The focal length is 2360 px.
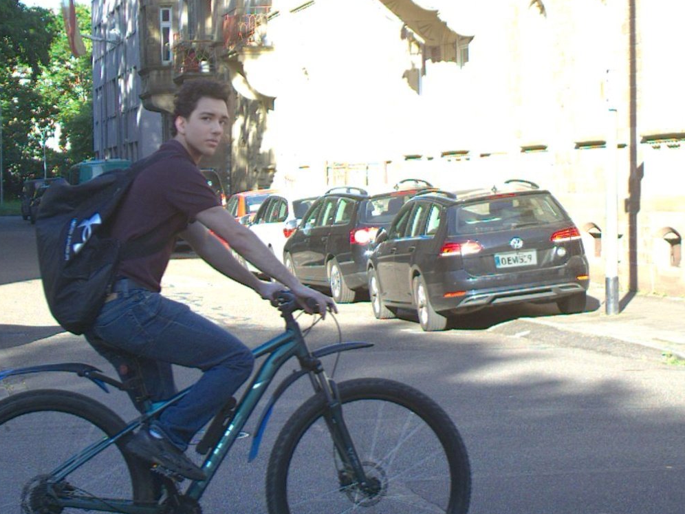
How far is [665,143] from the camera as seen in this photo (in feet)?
91.8

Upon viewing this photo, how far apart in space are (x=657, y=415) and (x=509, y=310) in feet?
40.3

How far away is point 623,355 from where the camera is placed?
21033 millimetres

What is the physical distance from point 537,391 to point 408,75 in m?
35.4

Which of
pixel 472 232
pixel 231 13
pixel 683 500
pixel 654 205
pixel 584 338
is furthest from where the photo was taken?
pixel 231 13

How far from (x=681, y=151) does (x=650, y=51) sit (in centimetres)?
153

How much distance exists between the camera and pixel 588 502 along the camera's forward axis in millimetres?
10565

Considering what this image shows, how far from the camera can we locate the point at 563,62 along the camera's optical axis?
3429 centimetres

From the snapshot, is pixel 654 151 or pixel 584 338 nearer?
pixel 584 338

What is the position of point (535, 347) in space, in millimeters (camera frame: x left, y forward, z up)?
(-1836, 22638, -853)

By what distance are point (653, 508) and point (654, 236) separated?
59.6ft

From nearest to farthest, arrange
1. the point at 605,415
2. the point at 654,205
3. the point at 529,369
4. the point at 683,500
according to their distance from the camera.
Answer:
1. the point at 683,500
2. the point at 605,415
3. the point at 529,369
4. the point at 654,205

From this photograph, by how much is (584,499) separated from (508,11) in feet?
82.9

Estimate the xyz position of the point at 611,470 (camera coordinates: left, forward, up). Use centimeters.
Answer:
(-130, 1151, -102)

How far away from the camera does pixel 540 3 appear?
113 ft

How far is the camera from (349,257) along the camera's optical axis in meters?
31.1

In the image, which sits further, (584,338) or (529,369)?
(584,338)

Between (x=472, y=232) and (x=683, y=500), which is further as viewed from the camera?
(x=472, y=232)

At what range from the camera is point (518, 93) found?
35.4 meters

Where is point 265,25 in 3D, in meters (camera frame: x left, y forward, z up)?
(2.11, 64.55, 6.31)

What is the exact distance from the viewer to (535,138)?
3509 cm

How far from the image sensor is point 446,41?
127ft

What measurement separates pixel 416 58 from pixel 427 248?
59.9ft
